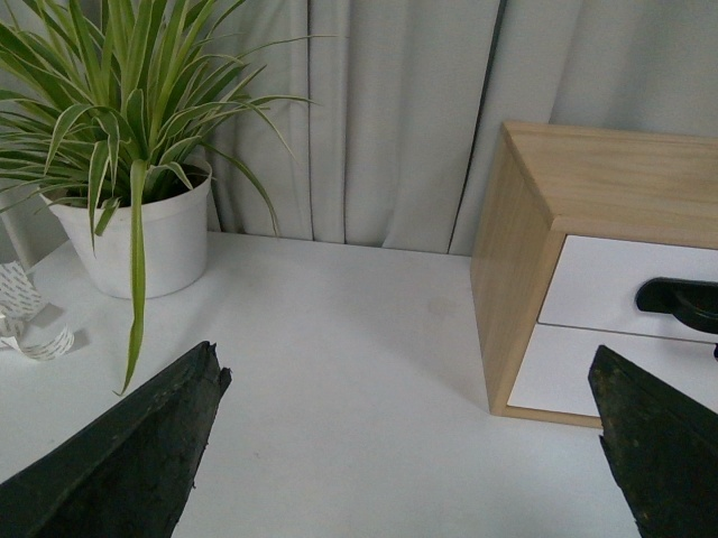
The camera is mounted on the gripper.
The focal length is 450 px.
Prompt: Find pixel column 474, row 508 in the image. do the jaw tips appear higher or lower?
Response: higher

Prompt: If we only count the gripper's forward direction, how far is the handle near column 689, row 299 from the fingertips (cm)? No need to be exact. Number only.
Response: 18

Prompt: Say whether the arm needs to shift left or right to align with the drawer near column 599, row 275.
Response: right

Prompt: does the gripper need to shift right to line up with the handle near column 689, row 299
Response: yes

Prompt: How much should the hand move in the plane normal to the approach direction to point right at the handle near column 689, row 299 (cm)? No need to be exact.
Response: right: 22 and down: 10

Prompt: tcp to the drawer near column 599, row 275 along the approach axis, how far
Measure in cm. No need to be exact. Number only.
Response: 20

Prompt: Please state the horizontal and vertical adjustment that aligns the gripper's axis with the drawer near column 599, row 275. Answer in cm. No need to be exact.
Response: right: 16 and down: 9

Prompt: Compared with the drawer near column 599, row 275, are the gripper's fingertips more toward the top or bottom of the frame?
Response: bottom

